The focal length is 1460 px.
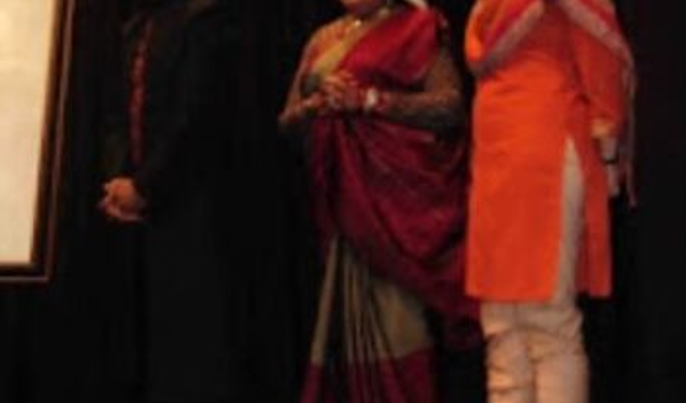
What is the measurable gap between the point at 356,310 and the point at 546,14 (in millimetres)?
899

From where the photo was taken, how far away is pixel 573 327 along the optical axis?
2.72m

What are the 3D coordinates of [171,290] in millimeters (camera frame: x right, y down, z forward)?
(-393, 203, 3329)

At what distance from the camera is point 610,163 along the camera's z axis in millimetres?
2769

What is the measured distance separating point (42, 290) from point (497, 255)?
3.10m

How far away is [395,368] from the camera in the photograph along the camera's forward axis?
330cm

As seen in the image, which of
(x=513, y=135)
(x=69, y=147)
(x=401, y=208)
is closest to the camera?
(x=513, y=135)

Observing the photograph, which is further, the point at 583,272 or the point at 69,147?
the point at 69,147

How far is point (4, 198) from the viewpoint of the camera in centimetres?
333

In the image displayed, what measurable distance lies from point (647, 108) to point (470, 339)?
6.48 feet

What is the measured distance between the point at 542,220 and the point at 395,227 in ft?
2.03

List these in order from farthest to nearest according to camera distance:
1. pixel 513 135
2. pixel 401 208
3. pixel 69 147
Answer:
pixel 69 147, pixel 401 208, pixel 513 135

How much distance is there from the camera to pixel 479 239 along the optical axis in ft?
9.03

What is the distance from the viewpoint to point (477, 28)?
112 inches

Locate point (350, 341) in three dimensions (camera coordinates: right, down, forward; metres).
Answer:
(0.02, 0.32, 3.34)

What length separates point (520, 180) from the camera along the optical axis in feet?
8.88

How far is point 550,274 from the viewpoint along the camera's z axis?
2.66m

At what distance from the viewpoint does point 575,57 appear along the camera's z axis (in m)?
2.75

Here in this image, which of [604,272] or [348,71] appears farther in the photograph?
[348,71]

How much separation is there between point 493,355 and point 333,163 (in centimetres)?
74

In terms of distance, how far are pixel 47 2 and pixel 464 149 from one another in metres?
1.06

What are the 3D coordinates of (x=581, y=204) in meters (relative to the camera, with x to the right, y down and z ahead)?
(0.44, 0.00, 2.72)
